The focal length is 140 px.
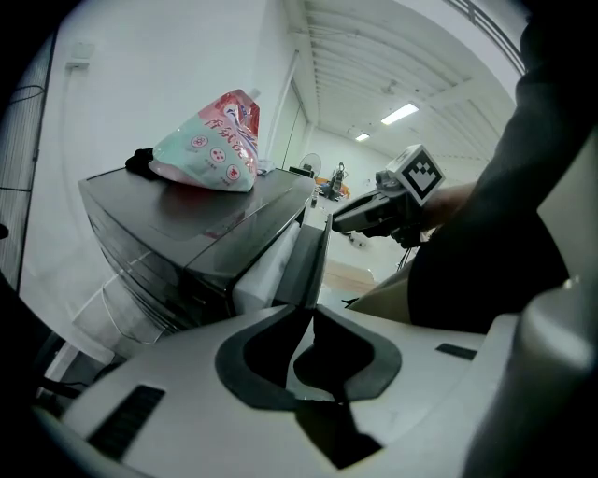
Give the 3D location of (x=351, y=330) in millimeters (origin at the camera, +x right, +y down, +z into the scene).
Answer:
(28, 52, 68)

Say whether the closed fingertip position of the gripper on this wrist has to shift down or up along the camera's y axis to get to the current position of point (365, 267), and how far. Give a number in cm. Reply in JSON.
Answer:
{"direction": "down", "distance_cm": 43.5}

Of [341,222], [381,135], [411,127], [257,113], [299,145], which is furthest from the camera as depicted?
[299,145]

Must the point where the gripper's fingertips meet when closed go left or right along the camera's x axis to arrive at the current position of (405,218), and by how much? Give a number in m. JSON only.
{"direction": "right", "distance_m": 0.155}

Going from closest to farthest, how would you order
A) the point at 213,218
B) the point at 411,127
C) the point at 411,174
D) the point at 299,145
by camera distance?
the point at 213,218, the point at 411,174, the point at 411,127, the point at 299,145

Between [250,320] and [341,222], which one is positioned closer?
[250,320]

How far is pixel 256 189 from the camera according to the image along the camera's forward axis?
0.25 m

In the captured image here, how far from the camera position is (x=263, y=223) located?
152 mm

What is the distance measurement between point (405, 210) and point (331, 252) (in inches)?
83.27

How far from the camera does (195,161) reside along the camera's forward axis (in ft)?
0.45

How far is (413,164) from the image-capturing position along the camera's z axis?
0.15 meters

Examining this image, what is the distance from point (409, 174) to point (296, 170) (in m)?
2.28

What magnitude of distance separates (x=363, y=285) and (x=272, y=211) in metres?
1.88

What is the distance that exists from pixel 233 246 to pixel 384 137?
497.7 centimetres

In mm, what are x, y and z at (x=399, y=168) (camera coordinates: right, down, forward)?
(134, -95, 158)

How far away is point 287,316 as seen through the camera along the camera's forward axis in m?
0.09

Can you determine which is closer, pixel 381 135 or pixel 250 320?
pixel 250 320

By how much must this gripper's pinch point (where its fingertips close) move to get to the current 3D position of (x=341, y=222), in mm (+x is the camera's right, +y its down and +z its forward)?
(58, -78, 116)

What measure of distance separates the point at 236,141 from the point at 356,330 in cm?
27.0

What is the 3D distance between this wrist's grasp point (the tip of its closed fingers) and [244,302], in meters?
0.06

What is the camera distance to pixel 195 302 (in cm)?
8.6

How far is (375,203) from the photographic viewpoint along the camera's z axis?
20.3cm

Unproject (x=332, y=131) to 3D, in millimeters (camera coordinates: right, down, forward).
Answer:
(1077, -3777, 4201)

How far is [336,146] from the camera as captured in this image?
4.38m

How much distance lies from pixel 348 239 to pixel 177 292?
2978 millimetres

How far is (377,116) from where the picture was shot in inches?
95.97

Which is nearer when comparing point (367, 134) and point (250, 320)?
point (250, 320)
